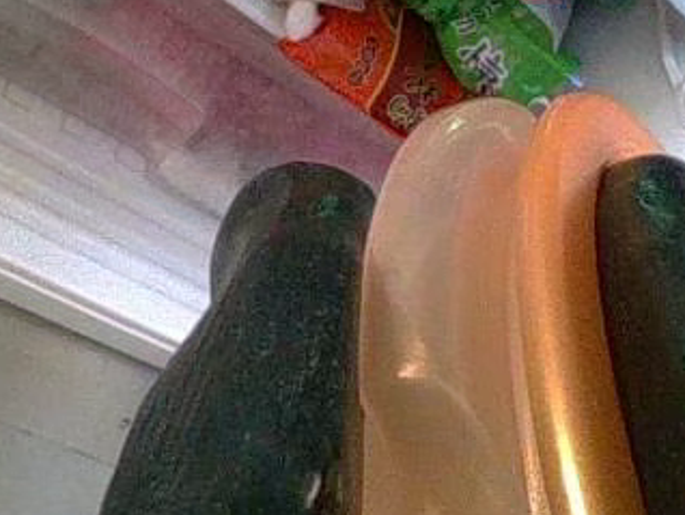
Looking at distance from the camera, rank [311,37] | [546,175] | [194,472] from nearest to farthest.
[194,472]
[546,175]
[311,37]

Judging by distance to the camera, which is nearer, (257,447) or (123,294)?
(257,447)

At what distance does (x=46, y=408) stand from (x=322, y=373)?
2.377 feet

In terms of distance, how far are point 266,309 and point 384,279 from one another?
19 mm

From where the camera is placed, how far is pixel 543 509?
6.9 centimetres

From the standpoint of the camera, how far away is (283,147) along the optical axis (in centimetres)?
67.7

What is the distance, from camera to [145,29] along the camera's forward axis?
23.70 inches

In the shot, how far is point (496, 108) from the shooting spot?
0.345 feet

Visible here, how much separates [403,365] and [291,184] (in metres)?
0.025

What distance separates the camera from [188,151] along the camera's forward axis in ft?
2.341

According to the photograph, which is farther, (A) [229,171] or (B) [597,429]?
(A) [229,171]

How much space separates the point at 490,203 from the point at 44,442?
2.334 feet

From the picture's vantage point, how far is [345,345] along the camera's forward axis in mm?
72

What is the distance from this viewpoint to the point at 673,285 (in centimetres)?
7.1

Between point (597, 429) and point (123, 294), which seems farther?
point (123, 294)

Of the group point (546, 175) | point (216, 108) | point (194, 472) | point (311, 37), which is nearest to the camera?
point (194, 472)

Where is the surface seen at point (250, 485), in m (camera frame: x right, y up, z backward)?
(-0.006, -0.015, -0.059)

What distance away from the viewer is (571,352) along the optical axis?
74mm

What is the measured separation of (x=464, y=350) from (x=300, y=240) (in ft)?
0.058

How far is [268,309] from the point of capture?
2.82 inches

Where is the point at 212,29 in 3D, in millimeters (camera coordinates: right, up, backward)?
(-86, 151, -578)

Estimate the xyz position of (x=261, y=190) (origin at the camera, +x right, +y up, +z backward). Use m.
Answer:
(-0.009, 0.008, -0.099)

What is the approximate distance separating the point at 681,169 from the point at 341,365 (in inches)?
1.65
